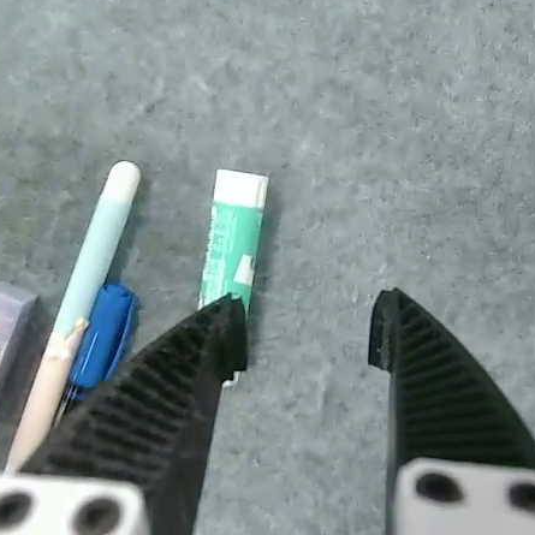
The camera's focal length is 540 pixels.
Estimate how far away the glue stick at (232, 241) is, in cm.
19.8
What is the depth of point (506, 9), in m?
0.210
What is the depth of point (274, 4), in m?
0.207
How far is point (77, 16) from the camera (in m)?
0.205
